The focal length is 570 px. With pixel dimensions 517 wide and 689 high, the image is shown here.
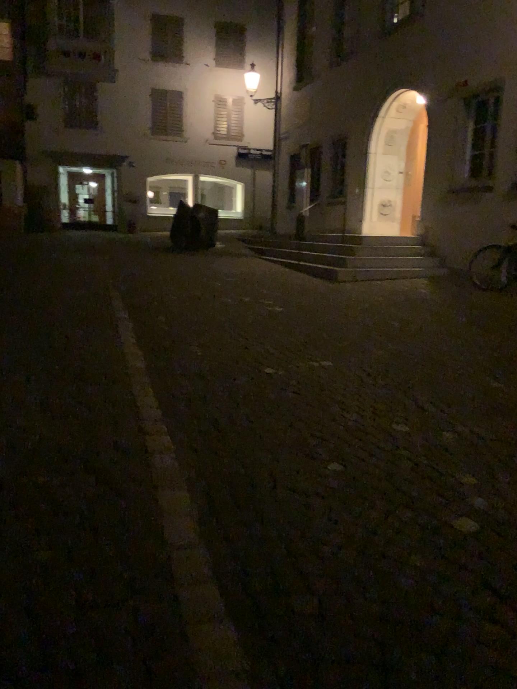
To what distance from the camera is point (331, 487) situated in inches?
107

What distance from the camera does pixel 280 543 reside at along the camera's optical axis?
2.27 metres

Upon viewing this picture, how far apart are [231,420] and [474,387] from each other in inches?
76.0

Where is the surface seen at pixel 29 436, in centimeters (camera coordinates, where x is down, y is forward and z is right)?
(53, 305, -121)

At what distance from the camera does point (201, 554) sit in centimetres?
216

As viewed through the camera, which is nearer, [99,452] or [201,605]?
[201,605]

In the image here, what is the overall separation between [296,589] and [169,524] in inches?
23.9

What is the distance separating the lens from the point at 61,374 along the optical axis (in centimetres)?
410

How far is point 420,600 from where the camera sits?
1.93m

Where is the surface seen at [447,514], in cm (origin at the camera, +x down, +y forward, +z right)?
(78, 252, 83)

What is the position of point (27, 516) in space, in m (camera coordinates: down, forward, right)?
(0.73, 2.32, -0.93)

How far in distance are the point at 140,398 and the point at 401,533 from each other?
1.98 metres

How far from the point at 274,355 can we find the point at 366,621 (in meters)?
3.09

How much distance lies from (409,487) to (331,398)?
1.24 metres

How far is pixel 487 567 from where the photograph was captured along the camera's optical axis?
7.04 feet

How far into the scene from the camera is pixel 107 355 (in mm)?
4578

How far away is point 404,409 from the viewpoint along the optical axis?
3781 millimetres

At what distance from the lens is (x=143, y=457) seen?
114 inches

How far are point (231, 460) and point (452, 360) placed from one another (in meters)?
2.68
